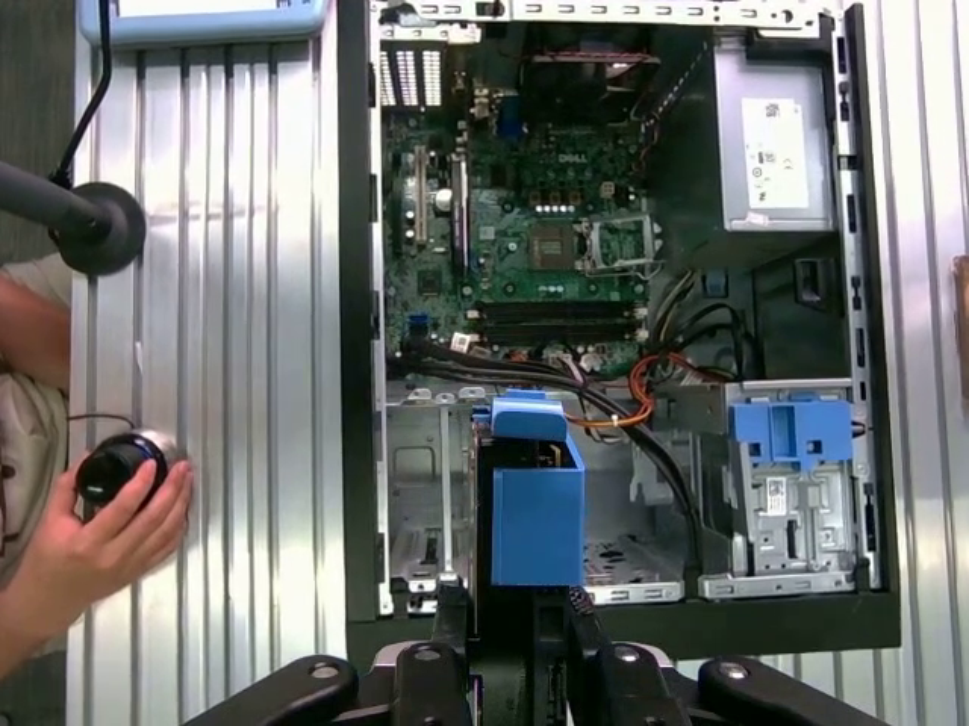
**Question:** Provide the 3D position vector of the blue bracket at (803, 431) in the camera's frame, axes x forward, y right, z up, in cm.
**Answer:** (39.2, 21.0, -4.1)

